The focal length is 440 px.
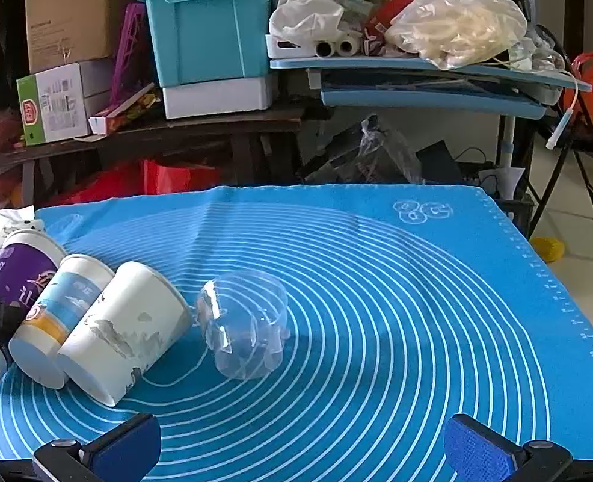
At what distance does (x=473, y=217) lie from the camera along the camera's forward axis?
19.44 inches

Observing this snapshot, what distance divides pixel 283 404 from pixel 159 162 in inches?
41.25

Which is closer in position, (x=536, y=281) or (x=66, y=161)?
(x=536, y=281)

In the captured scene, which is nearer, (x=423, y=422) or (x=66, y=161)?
(x=423, y=422)

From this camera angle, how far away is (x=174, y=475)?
0.691 feet

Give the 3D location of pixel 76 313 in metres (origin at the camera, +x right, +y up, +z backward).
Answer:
(-0.142, -0.042, -0.264)

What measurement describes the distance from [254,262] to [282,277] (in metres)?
0.041

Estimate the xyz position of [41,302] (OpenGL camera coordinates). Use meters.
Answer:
(-0.170, -0.035, -0.264)

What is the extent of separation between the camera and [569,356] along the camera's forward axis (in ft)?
0.891

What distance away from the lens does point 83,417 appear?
247 mm

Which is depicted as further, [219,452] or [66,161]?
[66,161]

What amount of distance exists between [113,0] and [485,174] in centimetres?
113.6

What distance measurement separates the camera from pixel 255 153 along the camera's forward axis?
3.790 feet

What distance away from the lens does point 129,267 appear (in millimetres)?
286

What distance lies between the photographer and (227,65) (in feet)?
3.329

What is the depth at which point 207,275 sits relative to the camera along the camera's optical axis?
40.0 cm

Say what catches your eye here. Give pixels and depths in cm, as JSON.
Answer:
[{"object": "mat", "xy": [401, 325], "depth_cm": 31.8}]

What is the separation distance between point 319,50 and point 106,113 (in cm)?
54.5
